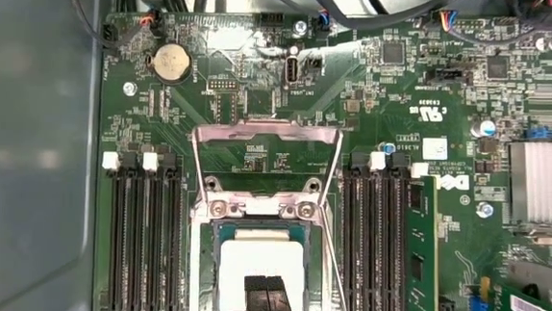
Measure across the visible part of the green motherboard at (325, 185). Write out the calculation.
True size ≈ 22.4 cm
Edge pixels: (98, 182), (510, 188)
Apparent size = √((510 - 98)² + (188 - 182)²) = 412 px
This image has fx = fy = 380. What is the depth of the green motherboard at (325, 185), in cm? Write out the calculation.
Depth = focal length × true size / apparent size = 380 × 22.4 / 412 = 20.7 cm
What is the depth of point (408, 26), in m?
0.21
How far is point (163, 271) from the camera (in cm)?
20.4
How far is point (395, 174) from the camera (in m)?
0.20
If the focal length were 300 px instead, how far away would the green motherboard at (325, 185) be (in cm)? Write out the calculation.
Depth = focal length × true size / apparent size = 300 × 22.4 / 412 = 16.3 cm
